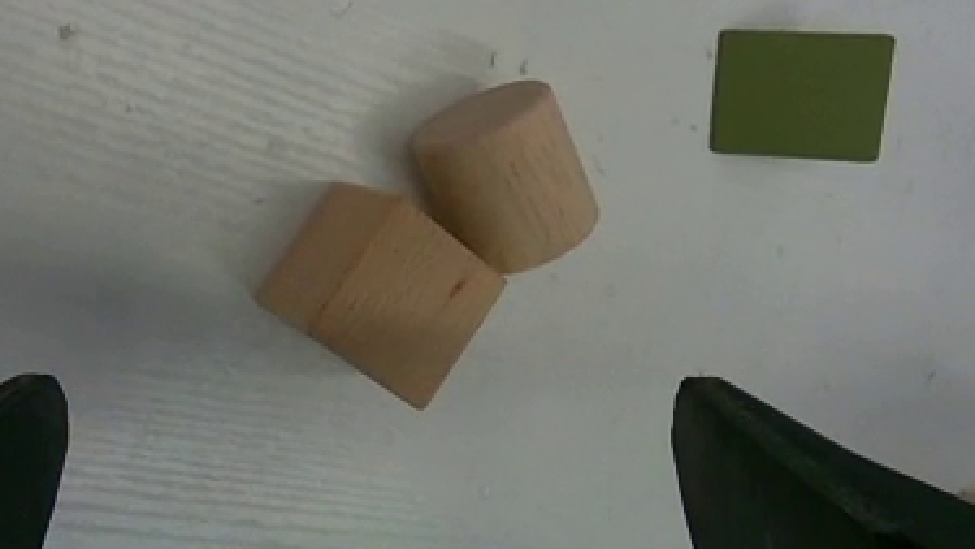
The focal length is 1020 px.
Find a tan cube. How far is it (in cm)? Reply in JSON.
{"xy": [373, 279], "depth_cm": 17.8}
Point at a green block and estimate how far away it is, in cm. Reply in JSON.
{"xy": [799, 92], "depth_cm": 23.4}
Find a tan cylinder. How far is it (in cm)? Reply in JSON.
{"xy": [497, 157], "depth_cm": 18.8}
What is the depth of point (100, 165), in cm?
18.1
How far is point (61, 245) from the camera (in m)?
0.18
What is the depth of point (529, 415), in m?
0.23
